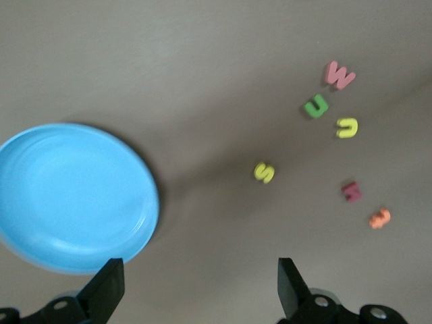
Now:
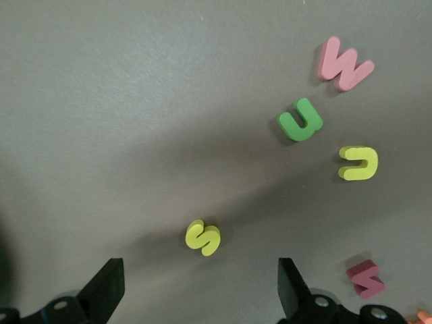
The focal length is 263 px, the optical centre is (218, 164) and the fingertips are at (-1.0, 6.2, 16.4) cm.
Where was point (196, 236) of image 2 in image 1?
[260, 172]
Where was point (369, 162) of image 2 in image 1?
[353, 126]
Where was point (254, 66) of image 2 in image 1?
[291, 77]
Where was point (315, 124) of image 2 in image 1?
[324, 108]
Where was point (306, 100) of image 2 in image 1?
[319, 95]
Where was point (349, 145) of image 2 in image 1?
[342, 118]
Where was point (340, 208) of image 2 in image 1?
[337, 153]
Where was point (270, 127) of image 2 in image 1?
[299, 111]
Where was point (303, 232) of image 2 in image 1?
[317, 167]
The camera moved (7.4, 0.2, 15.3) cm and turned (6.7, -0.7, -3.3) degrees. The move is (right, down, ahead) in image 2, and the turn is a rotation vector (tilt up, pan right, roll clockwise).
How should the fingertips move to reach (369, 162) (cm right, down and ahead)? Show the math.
Same point in image 1: (353, 126)
Lens distortion: small, but the parallax is too slight for a reliable depth
Depth by eye ≈ 17.8 cm
Right of the camera ≈ 10.4 cm
Down from the camera ≈ -0.2 cm
Offset = (right, down, depth) − fingertips = (10.4, -0.2, 17.8) − (-1.0, 6.2, 16.4) = (11.4, -6.4, 1.4) cm
Between the fingers? no
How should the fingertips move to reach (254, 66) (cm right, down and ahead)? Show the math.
Same point in image 1: (291, 77)
Lens distortion: small
Without the rotation = (291, 77) rotated by (-6.7, 0.7, 3.3) degrees = (296, 114)
Parallax in y = 114 − 66 = 48 px
Pixels from centre = 114 − 164 = -50 px
Depth = (focal length × move down − pixels from centre × move ahead) ÷ parallax = (263 × 0.2 − (-50) × 15.3) ÷ 48 = (52.6 − (-765)) ÷ 48 = 817.6 ÷ 48 = 17.0 cm
Right of the camera = (x − centre x) × depth ÷ focal length = (254 − 218) × 17.0 ÷ 263 = 2.3 cm
Down from the camera = (y − centre y) × depth ÷ focal length = (66 − 164) × 17.0 ÷ 263 = -6.3 cm
Offset = (right, down, depth) − fingertips = (2.3, -6.3, 17.0) − (-1.0, 6.2, 16.4) = (3.3, -12.5, 0.6) cm
Between the fingers? no
